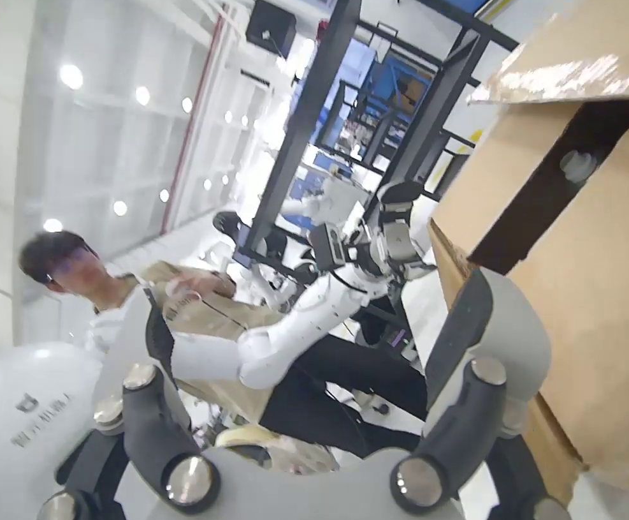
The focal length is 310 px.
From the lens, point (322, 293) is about 0.607 meters away.
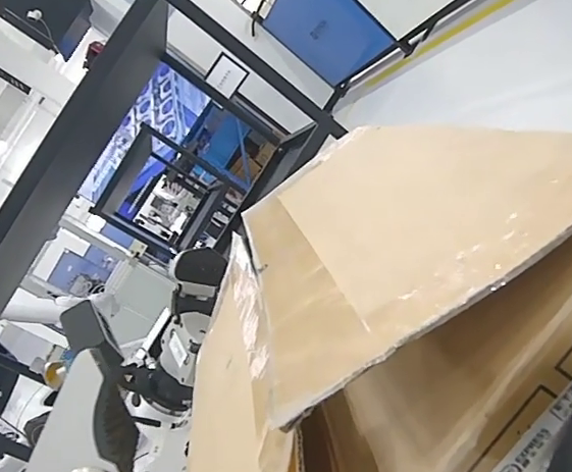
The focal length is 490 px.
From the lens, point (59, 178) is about 0.954 meters away.
